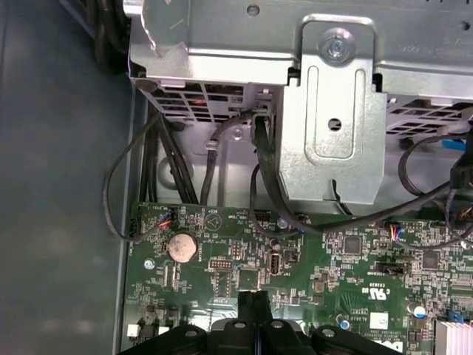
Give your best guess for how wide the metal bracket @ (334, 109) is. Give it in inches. ~1.9 in
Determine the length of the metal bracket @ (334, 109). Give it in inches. ~3.3 in
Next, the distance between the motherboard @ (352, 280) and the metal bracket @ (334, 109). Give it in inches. ~5.4 in
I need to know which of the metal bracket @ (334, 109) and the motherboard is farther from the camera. The motherboard
